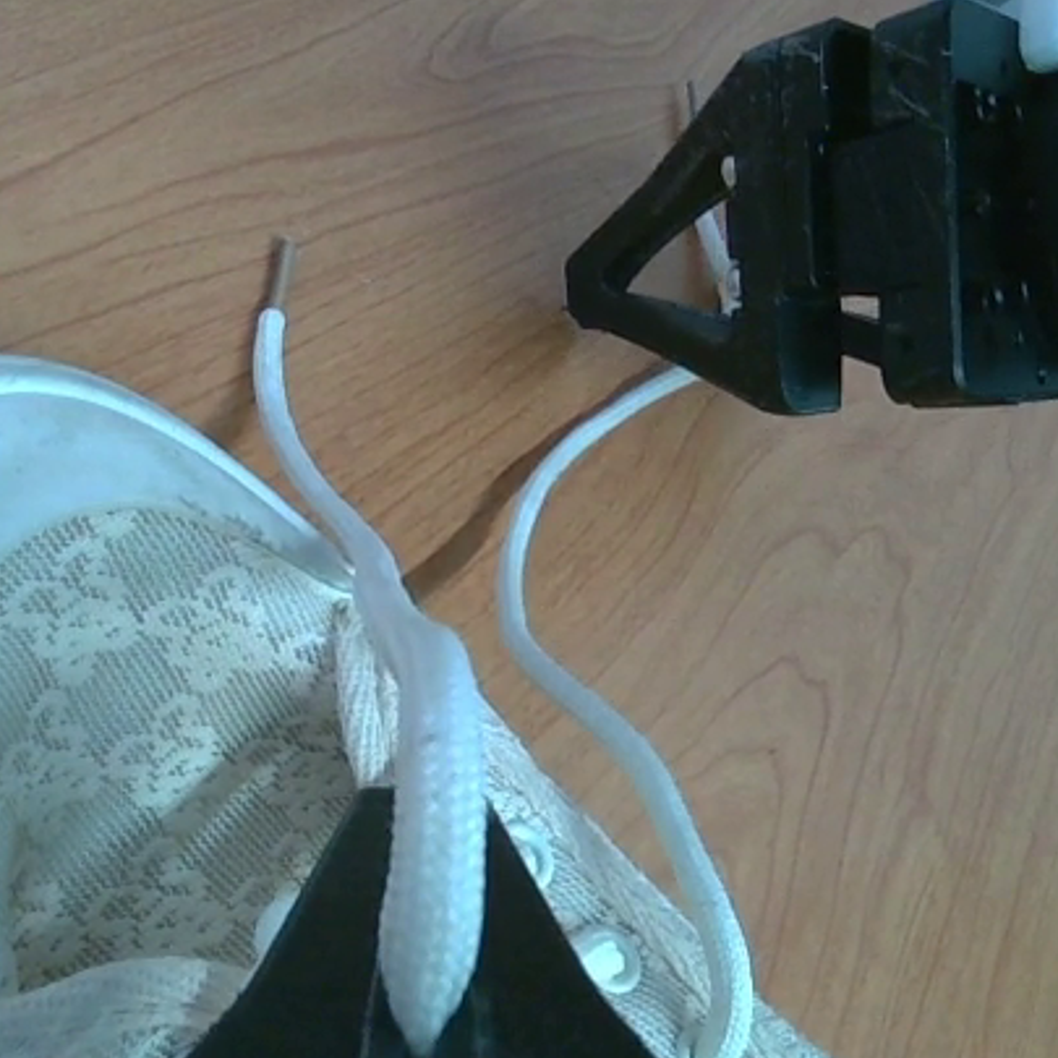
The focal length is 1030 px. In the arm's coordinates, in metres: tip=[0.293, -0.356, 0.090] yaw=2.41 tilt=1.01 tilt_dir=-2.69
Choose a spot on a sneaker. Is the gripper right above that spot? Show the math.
Sneaker: pixel (3, 714)
Spot straight below the gripper: (238, 893)
Offset right in the image ≈ -0.033 m
Offset up in the image ≈ 0.017 m
Image right, in the arm's axes = (cos(yaw), sin(yaw)) = (cos(2.41), sin(2.41)) = (-0.744, 0.668)
Image up, in the arm's axes = (-sin(yaw), cos(yaw)) = (-0.668, -0.744)
Move = offset right × image right + offset up × image up = -0.033 × (-0.744, 0.668) + 0.017 × (-0.668, -0.744) = (0.013, -0.035) m
Target = tip + move = (0.293, -0.356) + (0.013, -0.035) = (0.306, -0.391) m
Distance to move = √(0.013² + (-0.035)²) = 0.037 m
Lined up (within 0.02 m)? 0.037 ≥ 0.02, so no
